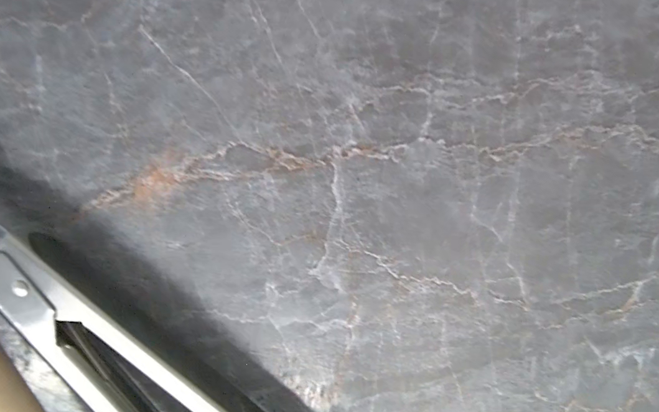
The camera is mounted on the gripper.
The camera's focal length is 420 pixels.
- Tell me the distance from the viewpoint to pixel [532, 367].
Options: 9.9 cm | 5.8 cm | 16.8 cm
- 16.8 cm
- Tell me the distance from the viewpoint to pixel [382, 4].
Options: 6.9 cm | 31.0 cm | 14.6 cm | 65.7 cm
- 14.6 cm
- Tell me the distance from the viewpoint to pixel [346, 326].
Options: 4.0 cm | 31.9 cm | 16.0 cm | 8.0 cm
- 16.0 cm
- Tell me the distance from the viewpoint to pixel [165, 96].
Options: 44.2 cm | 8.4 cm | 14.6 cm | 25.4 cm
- 14.6 cm
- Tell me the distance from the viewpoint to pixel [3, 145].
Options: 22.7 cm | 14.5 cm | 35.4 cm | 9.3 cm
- 14.5 cm
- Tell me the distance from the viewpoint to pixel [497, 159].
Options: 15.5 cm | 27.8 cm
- 15.5 cm
